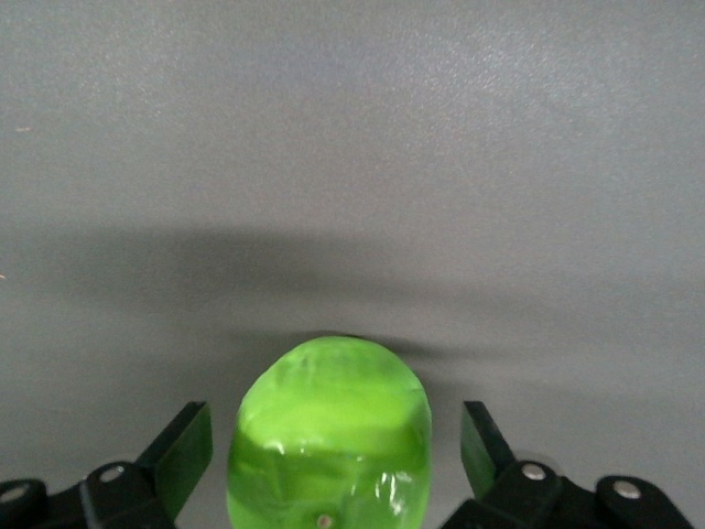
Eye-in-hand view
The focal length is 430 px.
Estimate the distance from the camera to the point at (415, 133). Answer in cm.
=> 16.4 centimeters.
Is it the case that the point at (245, 440) is closer to the camera than the point at (11, 141)? Yes or no?
=> Yes.
Which is at less depth: the point at (231, 392) or the point at (311, 353)?
=> The point at (311, 353).
Compute the depth of the point at (297, 343) in camera coordinates. Answer in cm.
=> 18.2 centimeters.
